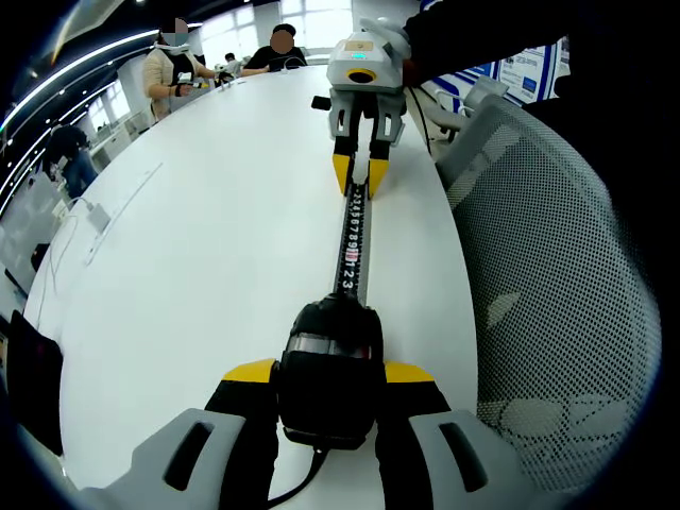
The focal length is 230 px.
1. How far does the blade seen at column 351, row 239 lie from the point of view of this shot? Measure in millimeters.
~224 millimeters
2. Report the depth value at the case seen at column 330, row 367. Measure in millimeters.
~80 millimeters
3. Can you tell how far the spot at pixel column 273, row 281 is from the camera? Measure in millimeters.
~206 millimeters
